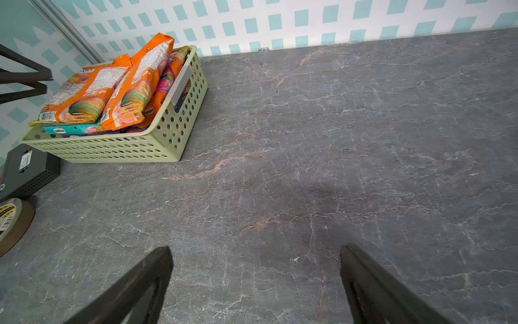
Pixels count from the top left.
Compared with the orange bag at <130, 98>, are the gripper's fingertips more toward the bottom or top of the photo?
bottom
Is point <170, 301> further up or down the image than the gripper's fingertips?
down
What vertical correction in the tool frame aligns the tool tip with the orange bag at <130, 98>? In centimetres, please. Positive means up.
4.1
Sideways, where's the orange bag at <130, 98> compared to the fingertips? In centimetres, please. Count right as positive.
-18.6
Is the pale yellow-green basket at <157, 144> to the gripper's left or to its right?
left
